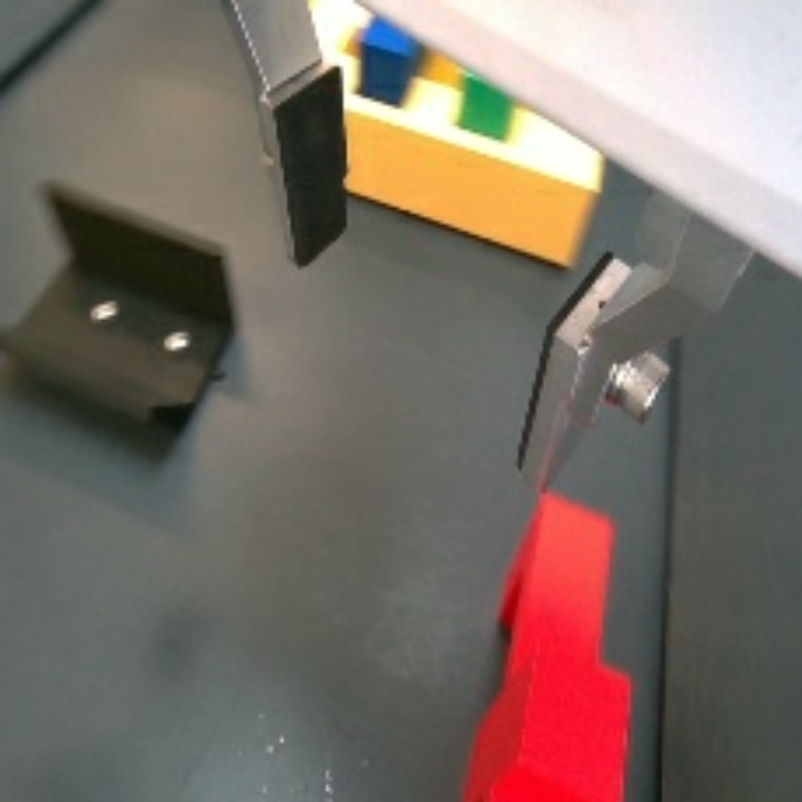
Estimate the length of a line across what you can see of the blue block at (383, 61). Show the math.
Actual size ≈ 3.6 cm
Endpoints: (360, 52), (412, 74)
Apparent size = √((412 − 360)² + (74 − 52)²) = 56 px
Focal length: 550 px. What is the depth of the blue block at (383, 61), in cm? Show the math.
Distance from the camera = focal length × actual size ÷ apparent size = 550 × 3.6 ÷ 56 = 35.4 cm
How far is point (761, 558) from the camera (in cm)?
25.7
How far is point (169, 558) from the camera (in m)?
0.28
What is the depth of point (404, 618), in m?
0.28
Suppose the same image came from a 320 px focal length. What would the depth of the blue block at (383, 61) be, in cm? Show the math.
Distance from the camera = focal length × actual size ÷ apparent size = 320 × 3.6 ÷ 56 = 20.6 cm
